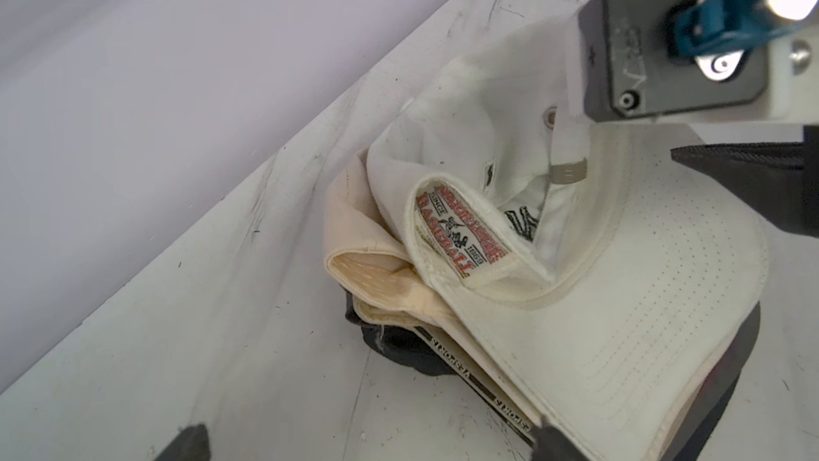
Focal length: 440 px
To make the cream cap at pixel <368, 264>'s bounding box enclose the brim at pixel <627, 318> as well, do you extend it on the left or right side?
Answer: Right
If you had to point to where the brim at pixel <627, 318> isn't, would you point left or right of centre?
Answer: Left
